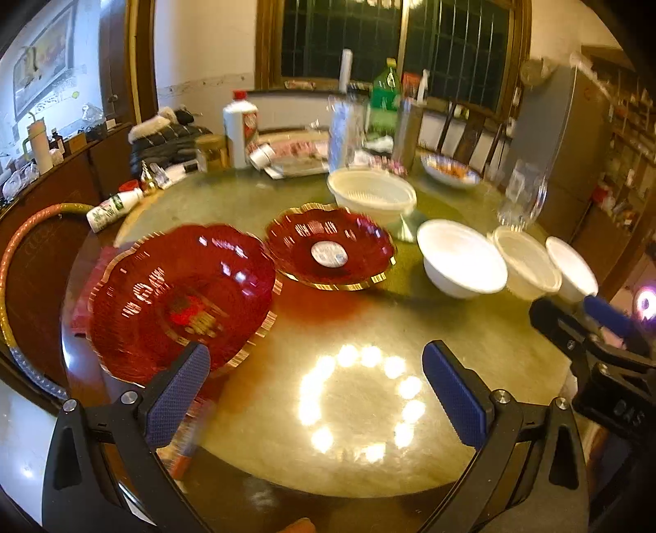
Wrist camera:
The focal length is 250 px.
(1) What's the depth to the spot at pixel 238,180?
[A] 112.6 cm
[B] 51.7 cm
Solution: B
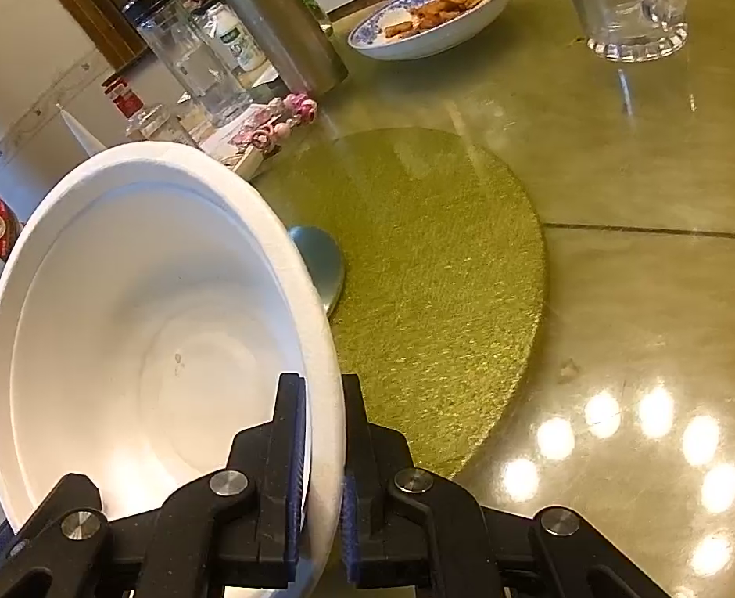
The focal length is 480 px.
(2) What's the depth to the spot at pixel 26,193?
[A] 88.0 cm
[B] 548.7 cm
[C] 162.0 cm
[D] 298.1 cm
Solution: C
